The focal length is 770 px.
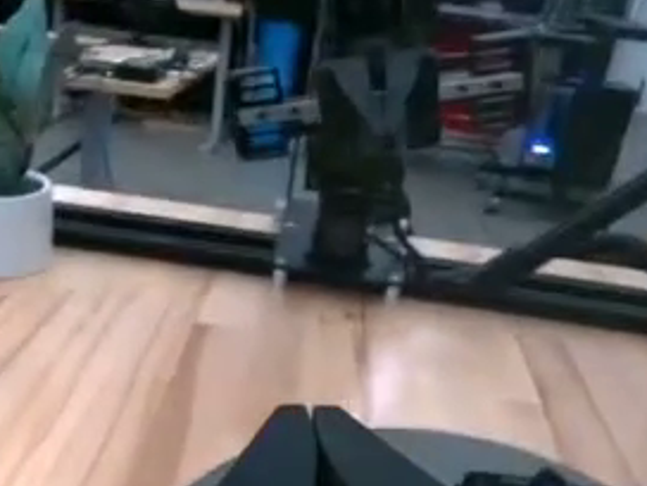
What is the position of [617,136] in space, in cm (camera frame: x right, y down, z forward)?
(148.9, -53.1, 418.3)

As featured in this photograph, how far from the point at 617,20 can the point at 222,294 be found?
3750 millimetres

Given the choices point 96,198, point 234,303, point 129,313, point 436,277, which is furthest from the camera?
point 96,198

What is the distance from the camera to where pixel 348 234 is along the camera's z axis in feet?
2.443

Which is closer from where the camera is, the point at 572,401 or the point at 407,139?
the point at 407,139

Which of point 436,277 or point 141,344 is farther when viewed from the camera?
point 436,277

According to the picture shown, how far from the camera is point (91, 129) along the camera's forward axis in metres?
2.267

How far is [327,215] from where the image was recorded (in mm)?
746

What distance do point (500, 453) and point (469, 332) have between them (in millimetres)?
195

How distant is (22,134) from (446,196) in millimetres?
3631

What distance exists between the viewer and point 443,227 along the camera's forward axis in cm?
367.8

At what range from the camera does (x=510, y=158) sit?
14.420ft

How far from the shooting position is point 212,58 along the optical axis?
97.79 inches

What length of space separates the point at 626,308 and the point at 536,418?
0.241m

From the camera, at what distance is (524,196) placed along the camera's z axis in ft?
14.062

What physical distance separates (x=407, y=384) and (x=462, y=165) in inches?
163.48

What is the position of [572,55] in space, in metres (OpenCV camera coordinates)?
(1.201, -0.905, 4.013)

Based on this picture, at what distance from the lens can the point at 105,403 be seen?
1.653ft

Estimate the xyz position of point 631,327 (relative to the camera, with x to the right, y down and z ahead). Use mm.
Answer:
(290, 82, 761)

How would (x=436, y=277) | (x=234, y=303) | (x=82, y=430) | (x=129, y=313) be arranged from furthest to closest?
(x=436, y=277) > (x=234, y=303) > (x=129, y=313) > (x=82, y=430)

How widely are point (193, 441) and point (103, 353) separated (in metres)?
0.125

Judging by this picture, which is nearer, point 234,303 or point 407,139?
point 407,139

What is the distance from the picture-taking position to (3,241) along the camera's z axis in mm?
650
